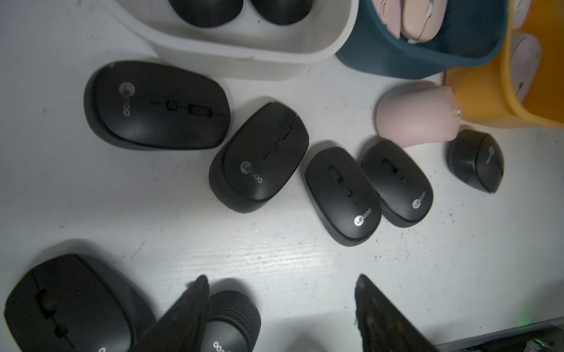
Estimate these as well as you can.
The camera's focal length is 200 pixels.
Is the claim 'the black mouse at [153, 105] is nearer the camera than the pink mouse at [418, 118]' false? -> no
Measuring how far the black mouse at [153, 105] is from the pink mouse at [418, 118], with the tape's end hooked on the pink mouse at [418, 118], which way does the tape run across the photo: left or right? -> left
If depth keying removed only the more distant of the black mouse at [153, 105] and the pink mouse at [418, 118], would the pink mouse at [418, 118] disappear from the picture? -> yes
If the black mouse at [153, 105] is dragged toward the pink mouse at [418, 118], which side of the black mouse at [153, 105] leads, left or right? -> right
